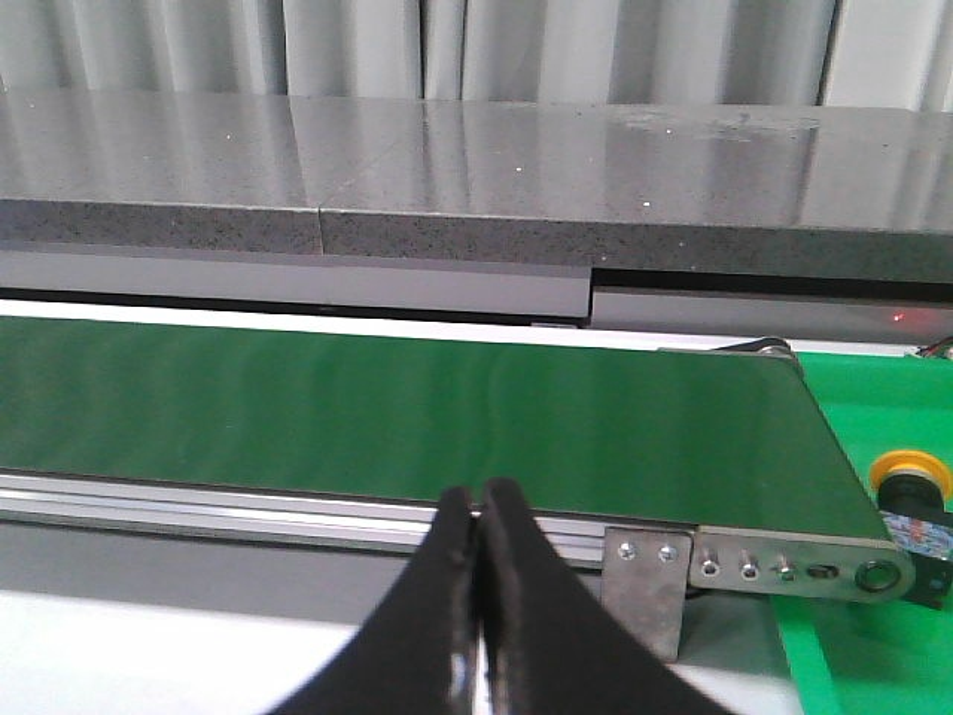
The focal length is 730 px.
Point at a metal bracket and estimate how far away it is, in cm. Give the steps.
Location: (648, 583)
Endpoints: (601, 587), (684, 597)
Size in pixels = √((684 - 601)² + (597 - 587)²) = 84 px
Actual size ≈ 3.3 cm
Distance from the camera = focal length × actual size / size in pixels = 730 × 3.3 / 84 = 28.7 cm
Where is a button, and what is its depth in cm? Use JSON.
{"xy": [916, 505], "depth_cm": 35.5}
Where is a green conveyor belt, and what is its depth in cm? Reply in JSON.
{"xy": [404, 410], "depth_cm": 36.3}
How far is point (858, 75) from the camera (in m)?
1.019
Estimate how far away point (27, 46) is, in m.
1.234
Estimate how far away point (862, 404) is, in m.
0.489
